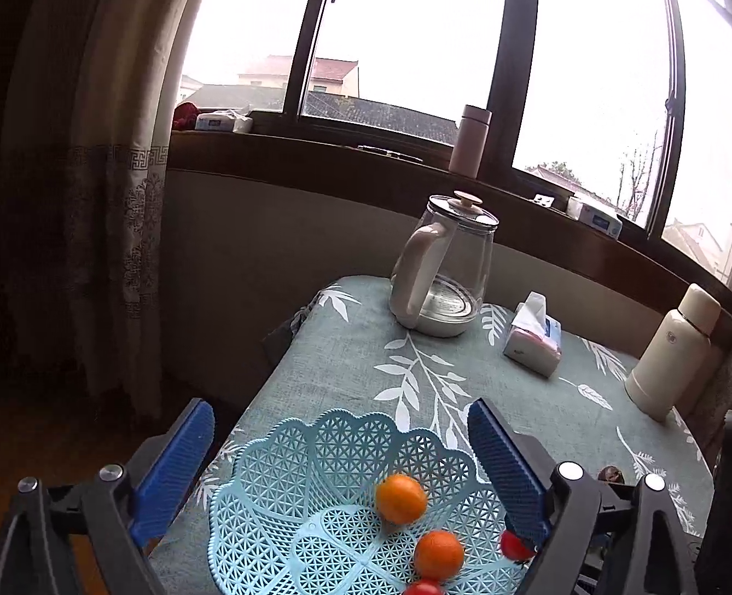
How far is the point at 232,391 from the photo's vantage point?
102.4 centimetres

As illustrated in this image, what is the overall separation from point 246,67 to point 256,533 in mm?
1029

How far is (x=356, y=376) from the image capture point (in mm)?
367

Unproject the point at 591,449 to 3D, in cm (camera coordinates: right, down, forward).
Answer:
(30.4, 19.4, 33.9)

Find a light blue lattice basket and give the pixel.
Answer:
(287, 499)

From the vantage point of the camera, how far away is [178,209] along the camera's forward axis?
0.805 m

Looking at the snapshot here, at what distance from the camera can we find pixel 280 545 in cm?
17.6

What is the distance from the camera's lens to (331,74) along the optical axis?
0.762 meters

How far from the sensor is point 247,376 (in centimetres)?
98.3

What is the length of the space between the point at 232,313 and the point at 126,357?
15.00 inches

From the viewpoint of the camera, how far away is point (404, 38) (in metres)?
0.692

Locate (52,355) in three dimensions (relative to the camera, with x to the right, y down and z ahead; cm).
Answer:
(-131.4, 23.3, 94.4)

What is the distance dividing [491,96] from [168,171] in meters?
0.876

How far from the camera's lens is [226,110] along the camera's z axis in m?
0.750

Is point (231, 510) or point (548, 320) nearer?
point (231, 510)

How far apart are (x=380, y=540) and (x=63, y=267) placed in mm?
1184

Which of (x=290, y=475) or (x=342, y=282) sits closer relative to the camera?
(x=290, y=475)

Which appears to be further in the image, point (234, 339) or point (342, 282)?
point (234, 339)
